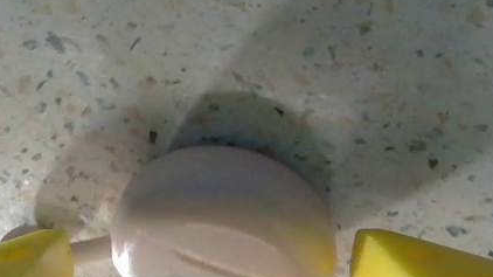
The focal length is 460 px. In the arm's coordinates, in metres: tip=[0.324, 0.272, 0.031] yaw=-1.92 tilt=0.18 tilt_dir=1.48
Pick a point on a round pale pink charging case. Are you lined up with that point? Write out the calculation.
Round pale pink charging case: at (226, 253)
Spot straight below the gripper: (210, 251)
Error right in the image ≈ 0.003 m
Error up in the image ≈ 0.002 m
Image right, in the arm's axes = (cos(yaw), sin(yaw)) = (cos(-1.92), sin(-1.92)) = (-0.342, -0.940)
Image up, in the arm's axes = (-sin(yaw), cos(yaw)) = (0.940, -0.342)
Move = error right × image right + error up × image up = 0.003 × (-0.342, -0.940) + 0.002 × (0.940, -0.342) = (0.001, -0.004) m
Goal = tip + move = (0.324, 0.272) + (0.001, -0.004) = (0.325, 0.268) m
Distance to move = √(0.001² + (-0.004)²) = 0.004 m
Lined up (within 0.02 m)? 0.004 < 0.02, so yes
